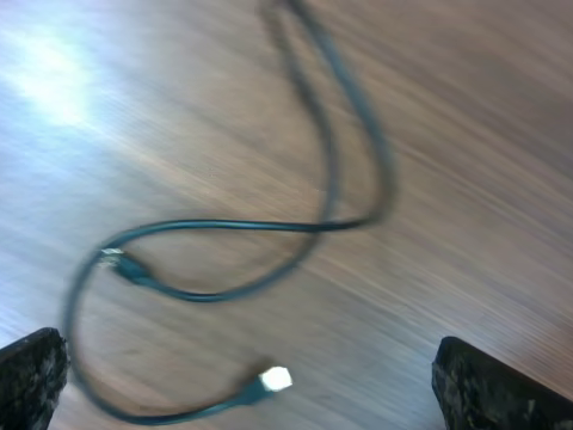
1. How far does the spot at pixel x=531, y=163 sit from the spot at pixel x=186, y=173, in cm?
My estimate is 25.2 centimetres.
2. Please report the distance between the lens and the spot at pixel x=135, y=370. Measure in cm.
Close to 24.3 centimetres.
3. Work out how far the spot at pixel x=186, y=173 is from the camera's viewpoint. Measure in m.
Its depth is about 0.252 metres.
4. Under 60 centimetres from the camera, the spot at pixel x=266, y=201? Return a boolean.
true
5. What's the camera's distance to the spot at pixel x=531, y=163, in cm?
It's roughly 30.1 centimetres from the lens.
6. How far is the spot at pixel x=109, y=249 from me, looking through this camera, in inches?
Somewhere near 9.5 inches.
